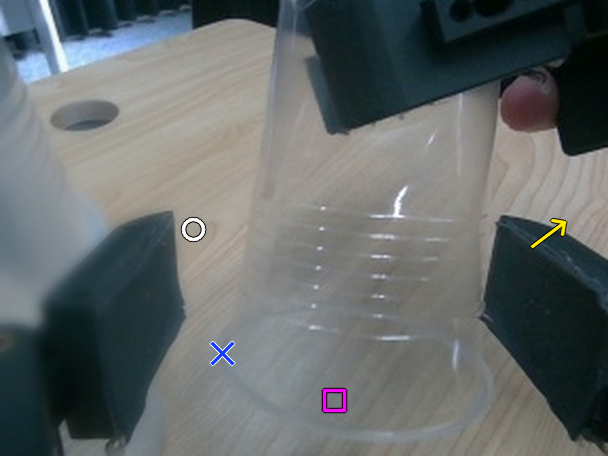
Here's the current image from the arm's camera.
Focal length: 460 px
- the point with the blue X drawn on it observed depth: 19.5 cm
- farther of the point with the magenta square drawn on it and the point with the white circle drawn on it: the point with the white circle drawn on it
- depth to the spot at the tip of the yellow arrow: 27.4 cm
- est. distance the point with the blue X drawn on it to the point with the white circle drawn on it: 8.4 cm
